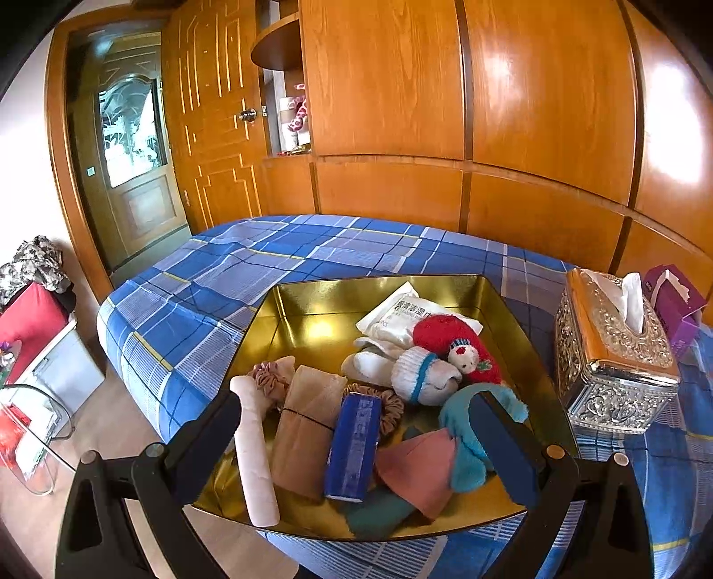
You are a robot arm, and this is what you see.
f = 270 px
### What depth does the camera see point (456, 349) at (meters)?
Maybe 0.229 m.

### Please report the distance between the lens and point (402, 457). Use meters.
Estimated at 0.175 m.

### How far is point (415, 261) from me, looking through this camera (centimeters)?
It's 45.1 cm away.

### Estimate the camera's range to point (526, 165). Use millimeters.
That's 408 mm.

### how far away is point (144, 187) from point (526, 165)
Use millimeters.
Roughly 3587 mm in a straight line.

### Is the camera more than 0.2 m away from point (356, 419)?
No.

